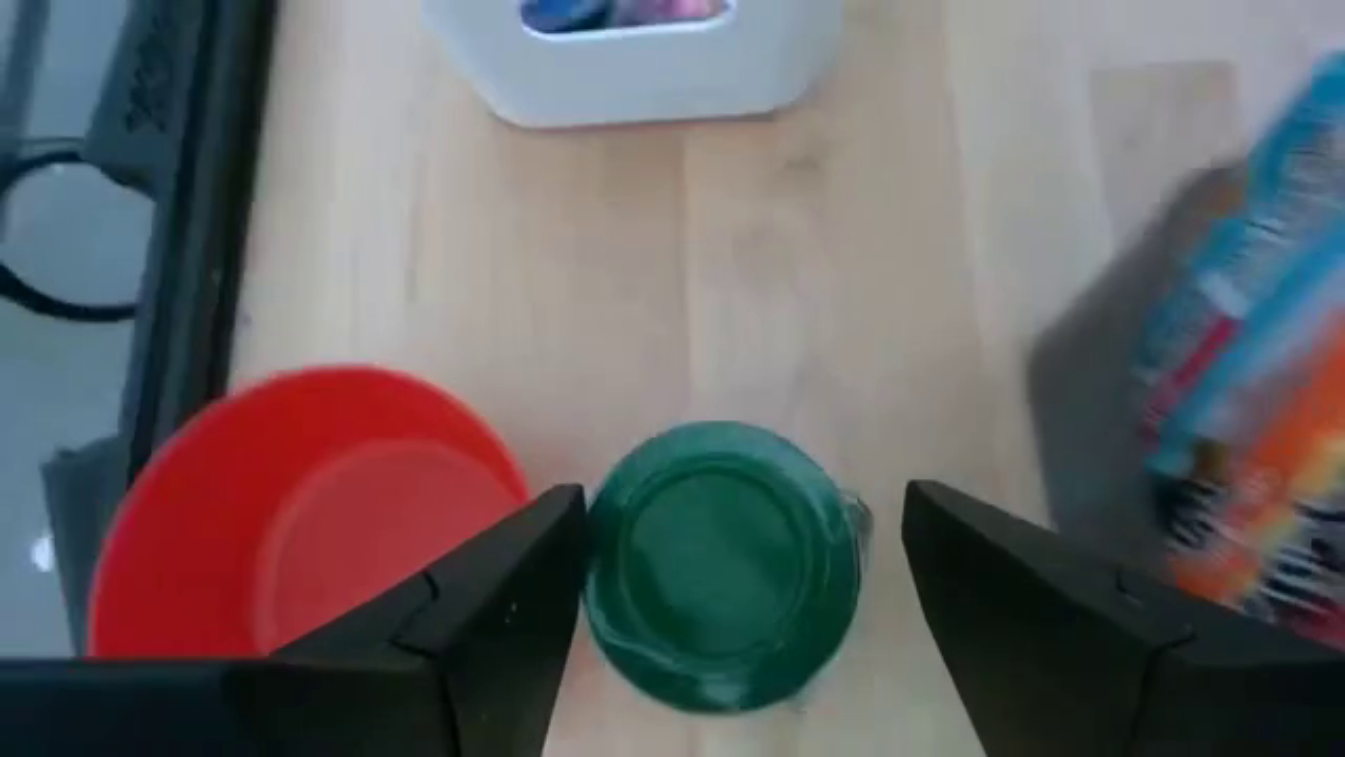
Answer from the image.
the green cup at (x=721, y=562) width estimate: 3.9 centimetres
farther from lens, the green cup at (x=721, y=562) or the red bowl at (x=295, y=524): the red bowl
